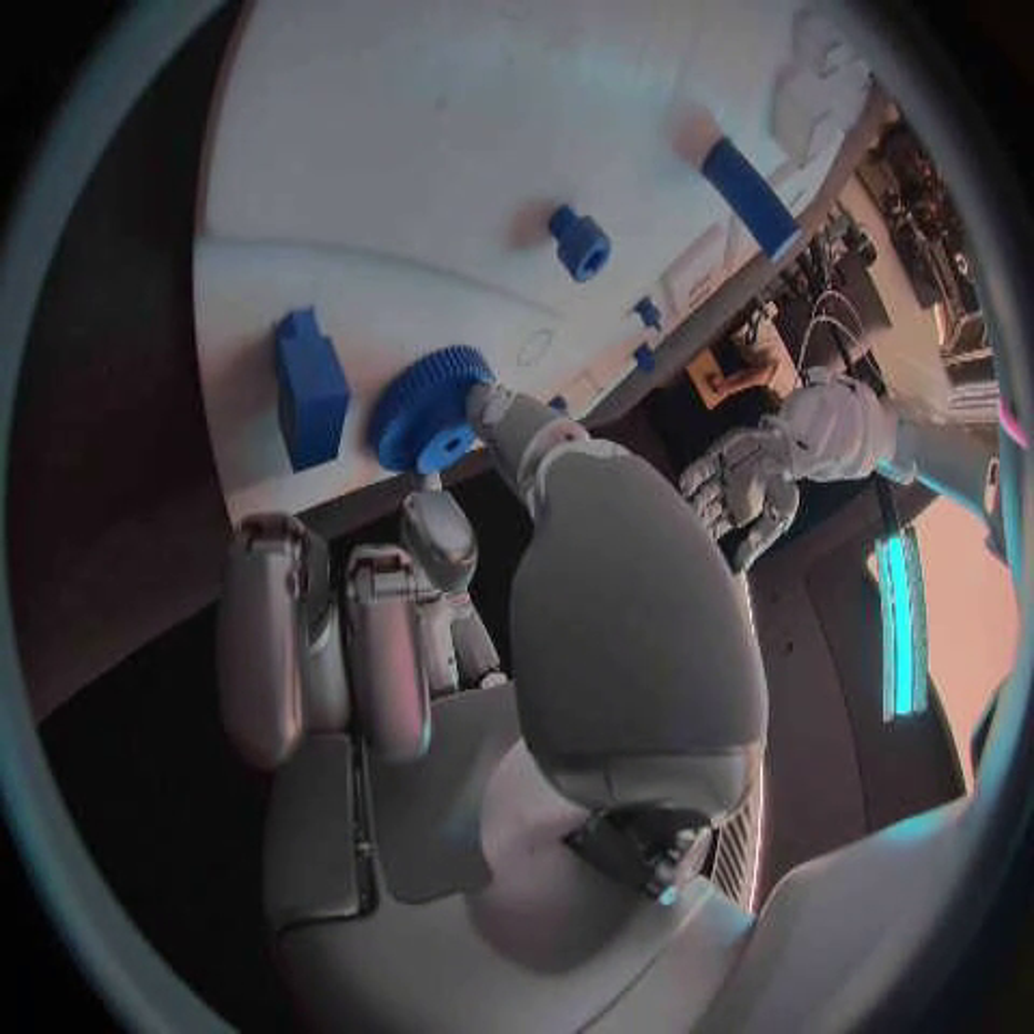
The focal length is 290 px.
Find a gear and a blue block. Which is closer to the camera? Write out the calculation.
Gear: pixel (429, 408), depth ≈ 11.3 cm
Blue block: pixel (309, 386), depth ≈ 5.1 cm
Compare the depths: 5.1 < 11.3
Closer: blue block
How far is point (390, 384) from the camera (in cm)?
10.4
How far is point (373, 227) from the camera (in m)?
0.05
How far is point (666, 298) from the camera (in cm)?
20.1
